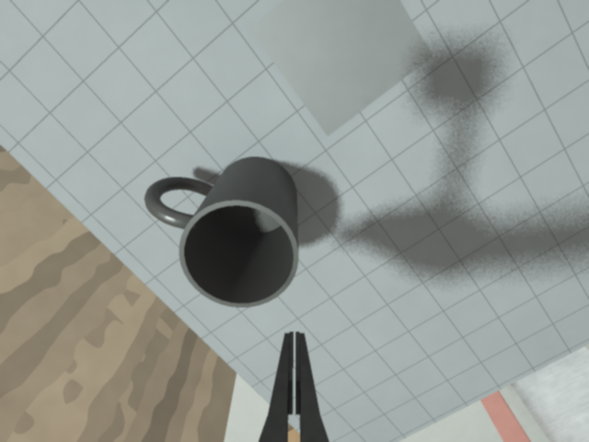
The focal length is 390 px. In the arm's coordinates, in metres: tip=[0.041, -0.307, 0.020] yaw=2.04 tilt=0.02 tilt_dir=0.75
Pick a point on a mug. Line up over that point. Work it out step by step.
Mug: pixel (236, 237)
Where the gripper would land: (294, 269)
Error right in the image ≈ -0.048 m
Error up in the image ≈ -0.019 m (as if seen from straight overhead; perspective puts the point's pixel above the landing spot)
Image right, in the arm's axes = (cos(yaw), sin(yaw)) = (cos(2.04), sin(2.04)) = (-0.452, 0.892)
Image up, in the arm's axes = (-sin(yaw), cos(yaw)) = (-0.892, -0.452)
Move = error right × image right + error up × image up = -0.048 × (-0.452, 0.892) + (-0.019) × (-0.892, -0.452) = (0.039, -0.034) m
Target = tip + move = (0.041, -0.307) + (0.039, -0.034) = (0.080, -0.341) m
Distance to move = √(0.039² + (-0.034)²) = 0.052 m
Lined up before the move (within 0.02 m)? 0.052 ≥ 0.02, so no
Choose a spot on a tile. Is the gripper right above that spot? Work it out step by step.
Tile: pixel (340, 52)
Where the gripper would land: (294, 269)
Error right in the image ≈ 0.034 m
Error up in the image ≈ 0.122 m
Image right, in the arm's axes = (cos(yaw), sin(yaw)) = (cos(2.04), sin(2.04)) = (-0.452, 0.892)
Image up, in the arm's axes = (-sin(yaw), cos(yaw)) = (-0.892, -0.452)
Move = error right × image right + error up × image up = 0.034 × (-0.452, 0.892) + 0.122 × (-0.892, -0.452) = (-0.124, -0.025) m
Target = tip + move = (0.041, -0.307) + (-0.124, -0.025) = (-0.083, -0.332) m
Distance to move = √((-0.124)² + (-0.025)²) = 0.126 m
Lined up (within 0.02 m)? 0.126 ≥ 0.02, so no
